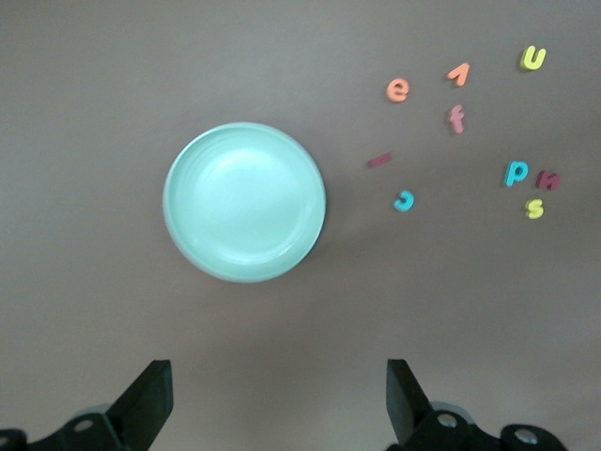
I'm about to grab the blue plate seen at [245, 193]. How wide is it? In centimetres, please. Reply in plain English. Width-wise, the blue plate seen at [245, 193] comes in at 20 centimetres.
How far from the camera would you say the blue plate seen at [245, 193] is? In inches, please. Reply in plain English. Along the camera's viewing axis, the blue plate seen at [245, 193] is 18 inches out.
